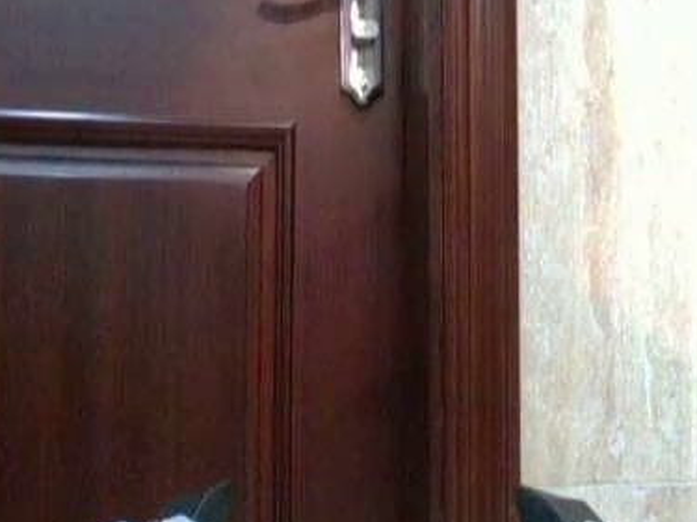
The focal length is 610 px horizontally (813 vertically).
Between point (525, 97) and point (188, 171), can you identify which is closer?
point (525, 97)

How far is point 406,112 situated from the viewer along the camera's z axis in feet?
2.036

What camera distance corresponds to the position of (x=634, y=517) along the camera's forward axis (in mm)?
536

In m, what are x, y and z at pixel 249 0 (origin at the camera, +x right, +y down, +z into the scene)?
(-0.100, -0.201, 0.630)

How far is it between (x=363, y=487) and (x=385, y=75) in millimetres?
321

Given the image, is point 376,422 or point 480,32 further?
point 376,422

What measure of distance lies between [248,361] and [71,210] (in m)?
0.205

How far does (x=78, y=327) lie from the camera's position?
1.916 feet

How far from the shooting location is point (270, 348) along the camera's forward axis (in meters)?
0.606

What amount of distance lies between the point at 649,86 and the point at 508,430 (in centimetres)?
28.2

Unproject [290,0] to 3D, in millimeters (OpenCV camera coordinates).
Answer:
(-58, -203, 636)

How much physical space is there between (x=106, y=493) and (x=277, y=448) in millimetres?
169

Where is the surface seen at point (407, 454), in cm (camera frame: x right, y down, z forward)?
(6.0, 14.2, 58.2)

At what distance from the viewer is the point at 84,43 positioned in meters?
0.604

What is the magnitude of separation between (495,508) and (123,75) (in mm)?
469

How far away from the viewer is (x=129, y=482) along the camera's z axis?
1.903 feet

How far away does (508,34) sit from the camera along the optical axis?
0.536 meters

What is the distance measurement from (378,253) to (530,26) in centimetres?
21.7

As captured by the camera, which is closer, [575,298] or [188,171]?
[575,298]

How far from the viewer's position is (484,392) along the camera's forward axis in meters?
0.508

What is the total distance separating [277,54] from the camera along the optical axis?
629 millimetres
